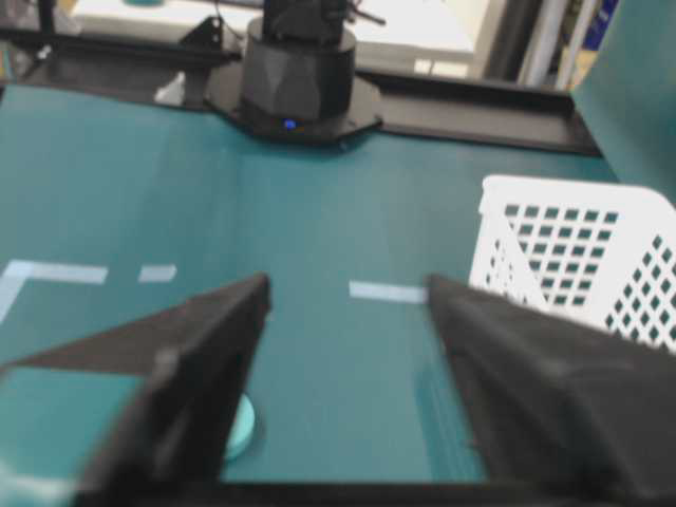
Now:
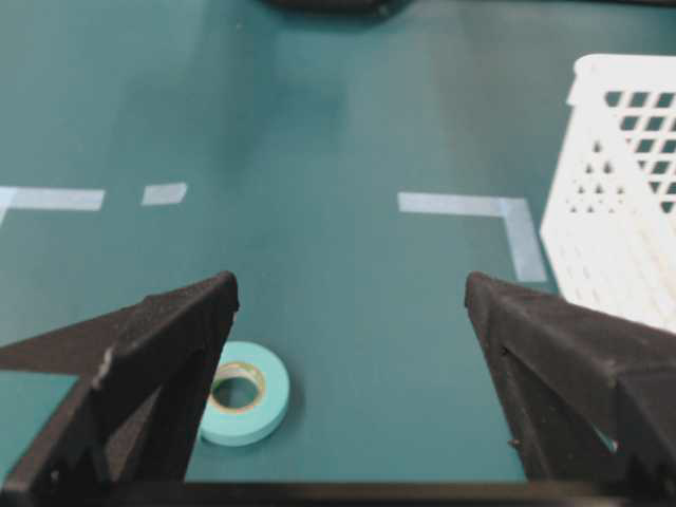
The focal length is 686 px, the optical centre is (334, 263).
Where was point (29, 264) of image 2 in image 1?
[42, 320]
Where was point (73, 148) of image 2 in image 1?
[83, 234]
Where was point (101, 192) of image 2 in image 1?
[105, 269]
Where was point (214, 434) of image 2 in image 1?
hidden
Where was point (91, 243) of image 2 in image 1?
[95, 307]
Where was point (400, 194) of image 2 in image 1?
[351, 282]
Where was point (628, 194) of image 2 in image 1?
[515, 272]
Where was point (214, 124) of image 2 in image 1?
[201, 222]
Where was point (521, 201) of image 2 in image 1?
hidden
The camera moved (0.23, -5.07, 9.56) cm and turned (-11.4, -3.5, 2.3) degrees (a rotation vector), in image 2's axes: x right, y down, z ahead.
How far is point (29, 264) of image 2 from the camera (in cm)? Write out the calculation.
Same point in image 1: (42, 320)
Lens distortion: small
Without the rotation = (42, 320) rotated by (11.4, 3.5, -2.3) degrees = (90, 194)
Disparity in y = 194 - 264 = -70 px
Pixels from centre = 194 - 263 = -69 px
Depth = (focal length * move down - pixels from centre * move ahead) / disparity = (686 * (-5.07) - (-69) * 9.56) / (-70) = (-3478.02 - (-659.64)) / (-70) = -2818.38 / (-70) = 40.3 cm
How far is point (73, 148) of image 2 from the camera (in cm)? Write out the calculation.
Same point in image 1: (83, 234)
Lens distortion: small
Without the rotation = (83, 234) rotated by (11.4, 3.5, -2.3) degrees = (120, 106)
Disparity in x = 120 - 73 = 47 px
Pixels from centre = 120 - 334 = -214 px
Depth = (focal length * move right - pixels from centre * move ahead) / disparity = (686 * 0.23 - (-214) * 9.56) / 47 = (157.78 - (-2045.84)) / 47 = 2203.62 / 47 = 46.9 cm
